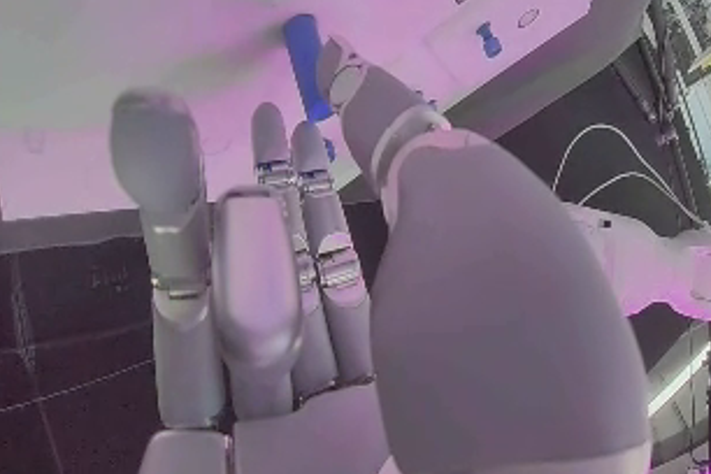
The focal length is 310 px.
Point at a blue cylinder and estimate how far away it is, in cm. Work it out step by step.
Location: (300, 33)
Endpoints: (297, 17), (322, 119)
Span in the image = sqrt((322 - 297)**2 + (119 - 17)**2) = 105 px
True span ~ 4.2 cm
Depth = focal length * true span / span in the image = 310 * 4.2 / 105 = 12.4 cm
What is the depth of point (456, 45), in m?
0.238
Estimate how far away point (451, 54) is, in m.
0.250
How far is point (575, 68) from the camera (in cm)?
48.4
